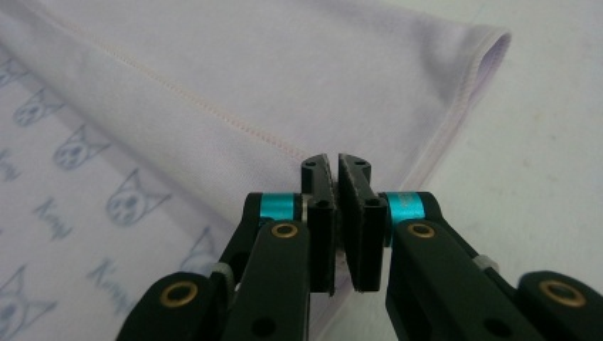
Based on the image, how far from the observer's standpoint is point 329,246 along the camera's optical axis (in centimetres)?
8.2

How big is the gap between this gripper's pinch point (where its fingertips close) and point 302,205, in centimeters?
2.7

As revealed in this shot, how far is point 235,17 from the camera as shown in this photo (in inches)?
8.58

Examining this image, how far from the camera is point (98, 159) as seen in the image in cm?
16.3

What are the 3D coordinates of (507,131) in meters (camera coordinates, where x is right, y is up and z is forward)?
(0.099, 0.019, 0.148)

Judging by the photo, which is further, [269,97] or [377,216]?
[269,97]

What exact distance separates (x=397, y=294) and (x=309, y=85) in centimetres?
13.0

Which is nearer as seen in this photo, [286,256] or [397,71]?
[286,256]

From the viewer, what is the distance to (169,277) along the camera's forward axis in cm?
5.8

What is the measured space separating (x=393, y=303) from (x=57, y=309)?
132 mm

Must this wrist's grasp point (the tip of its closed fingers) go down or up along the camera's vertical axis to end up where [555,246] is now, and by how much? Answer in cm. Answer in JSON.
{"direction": "down", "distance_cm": 2.3}

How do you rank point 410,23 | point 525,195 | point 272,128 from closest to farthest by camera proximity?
point 525,195, point 272,128, point 410,23

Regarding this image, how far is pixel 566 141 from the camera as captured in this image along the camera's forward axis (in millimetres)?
142

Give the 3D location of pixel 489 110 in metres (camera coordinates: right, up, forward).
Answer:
(0.095, 0.030, 0.155)

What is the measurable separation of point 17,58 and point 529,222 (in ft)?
1.061

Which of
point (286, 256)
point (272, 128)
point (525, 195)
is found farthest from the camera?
point (272, 128)

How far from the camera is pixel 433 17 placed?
0.591 feet

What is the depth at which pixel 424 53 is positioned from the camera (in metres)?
0.171

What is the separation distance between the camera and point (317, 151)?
145 mm

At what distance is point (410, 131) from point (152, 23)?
0.644 feet

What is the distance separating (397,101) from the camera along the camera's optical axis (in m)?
0.161

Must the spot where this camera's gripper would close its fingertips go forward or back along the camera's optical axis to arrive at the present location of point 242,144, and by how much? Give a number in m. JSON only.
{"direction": "forward", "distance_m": 0.040}

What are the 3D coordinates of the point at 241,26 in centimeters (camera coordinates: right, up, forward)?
(-4.1, 9.9, 21.2)

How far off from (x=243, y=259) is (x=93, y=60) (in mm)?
182

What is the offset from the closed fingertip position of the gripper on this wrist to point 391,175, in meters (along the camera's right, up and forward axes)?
(0.028, 0.004, 0.015)

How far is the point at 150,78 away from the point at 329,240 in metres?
0.155

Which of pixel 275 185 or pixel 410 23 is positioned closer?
pixel 275 185
